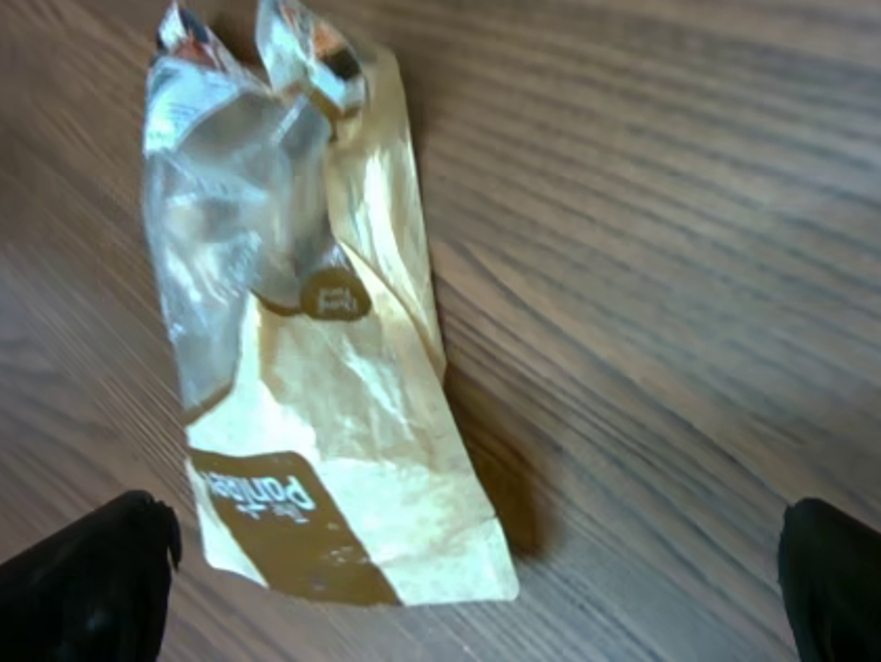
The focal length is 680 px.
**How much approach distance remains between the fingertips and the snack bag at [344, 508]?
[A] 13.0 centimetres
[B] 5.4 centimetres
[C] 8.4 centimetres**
C

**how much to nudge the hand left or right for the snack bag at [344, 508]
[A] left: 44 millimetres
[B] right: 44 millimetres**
A

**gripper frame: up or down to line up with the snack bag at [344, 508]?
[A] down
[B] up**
A

